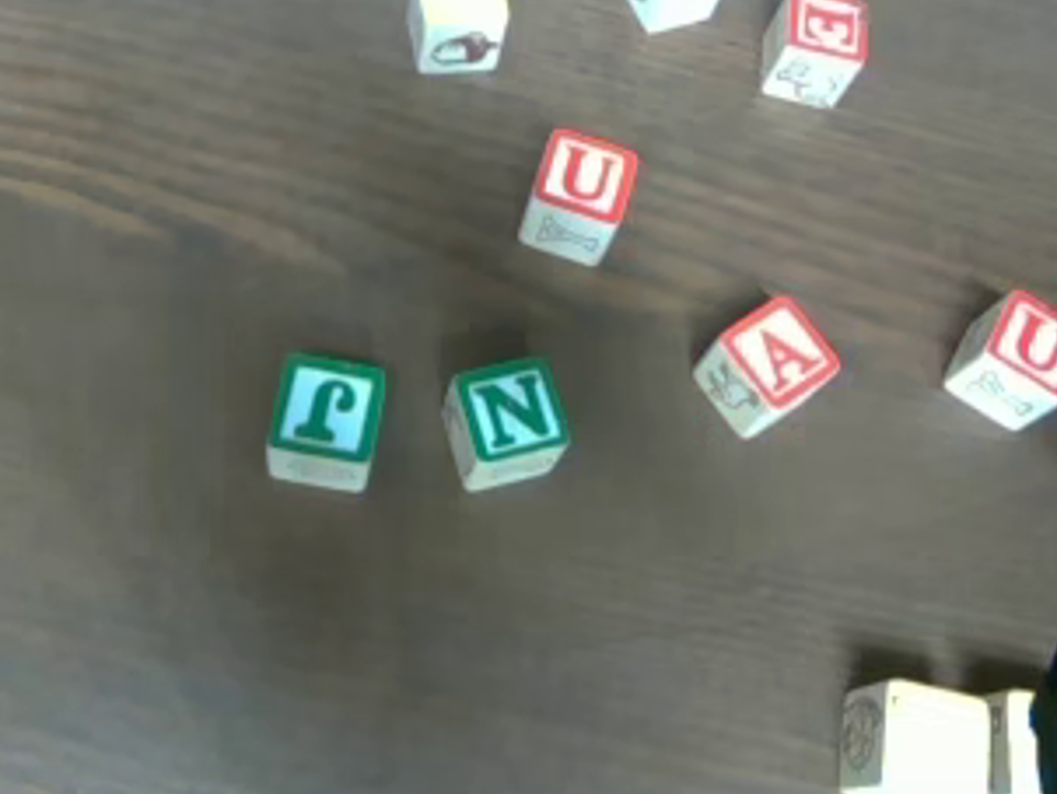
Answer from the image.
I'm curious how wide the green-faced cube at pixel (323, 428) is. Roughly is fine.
roughly 29 millimeters
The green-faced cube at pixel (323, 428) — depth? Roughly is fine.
The depth is 328 millimeters.
